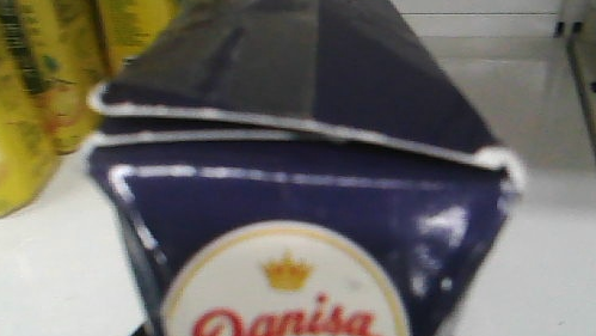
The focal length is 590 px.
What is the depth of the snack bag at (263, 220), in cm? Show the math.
Real size ~ 4.4 cm
Edge pixels: (131, 262), (502, 146)
Size in pixels = sqrt((502 - 131)**2 + (262 - 146)**2) = 389 px
Depth = focal length * real size / size in pixels = 590 * 4.4 / 389 = 6.7 cm
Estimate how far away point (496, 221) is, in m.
0.064
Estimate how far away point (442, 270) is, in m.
0.064
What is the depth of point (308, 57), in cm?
8.3
